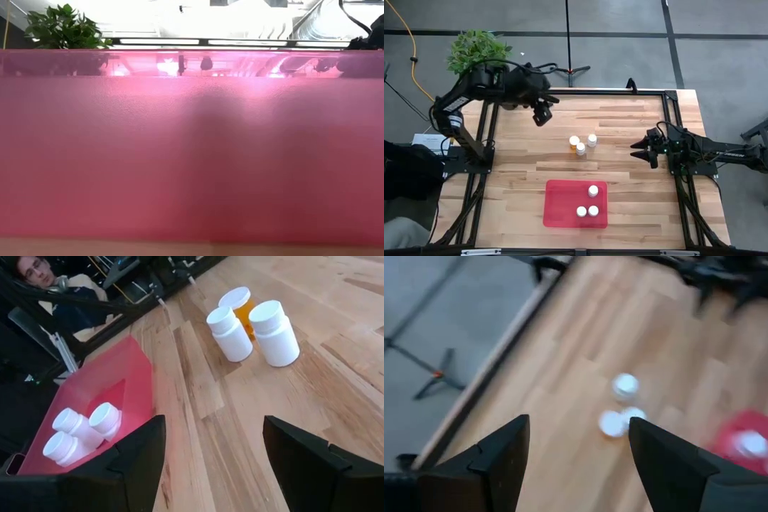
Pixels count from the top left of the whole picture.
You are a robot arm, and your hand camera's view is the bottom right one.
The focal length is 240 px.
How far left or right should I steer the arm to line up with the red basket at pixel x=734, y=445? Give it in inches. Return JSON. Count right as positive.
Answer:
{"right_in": 11.5}
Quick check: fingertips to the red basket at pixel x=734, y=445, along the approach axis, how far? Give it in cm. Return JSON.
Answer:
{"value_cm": 25.4}
